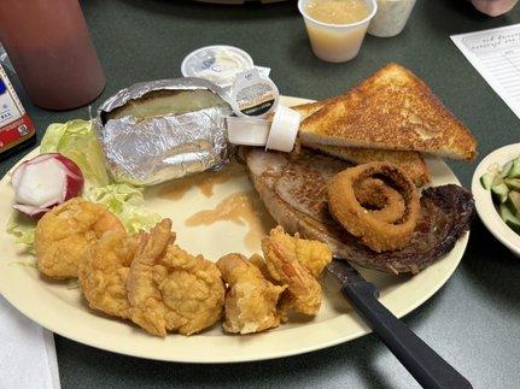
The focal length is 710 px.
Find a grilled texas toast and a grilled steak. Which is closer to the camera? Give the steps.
Grilled texas toast: pixel (390, 118), depth ≈ 56.0 cm
Grilled steak: pixel (316, 222), depth ≈ 50.6 cm
Compare the depths: 50.6 < 56.0
Closer: grilled steak
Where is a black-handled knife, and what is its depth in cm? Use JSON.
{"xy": [404, 342], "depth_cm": 42.7}
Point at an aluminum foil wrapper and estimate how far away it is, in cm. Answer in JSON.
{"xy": [163, 136], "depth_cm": 52.8}
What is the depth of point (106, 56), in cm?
68.6
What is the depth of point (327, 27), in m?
0.65
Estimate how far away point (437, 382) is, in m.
0.41
